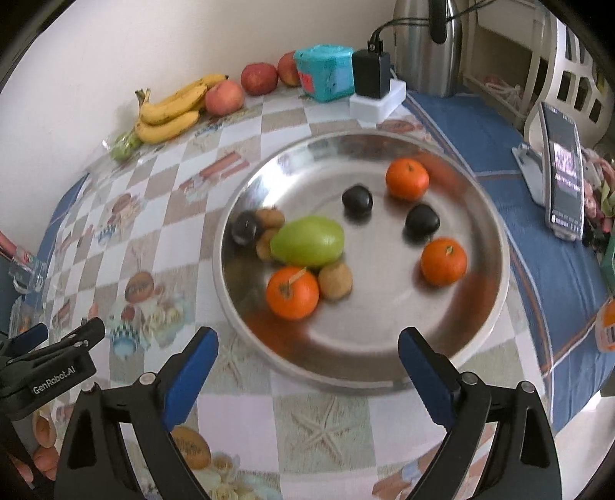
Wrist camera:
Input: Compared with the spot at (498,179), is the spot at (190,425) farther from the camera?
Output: No.
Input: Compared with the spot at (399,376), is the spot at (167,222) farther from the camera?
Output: Yes.
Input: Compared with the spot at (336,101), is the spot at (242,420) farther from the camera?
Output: No.
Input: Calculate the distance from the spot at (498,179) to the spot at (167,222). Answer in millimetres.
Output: 401 millimeters.
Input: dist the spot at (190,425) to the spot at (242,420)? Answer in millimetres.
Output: 51 millimeters.
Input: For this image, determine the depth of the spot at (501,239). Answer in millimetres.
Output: 134 millimeters.
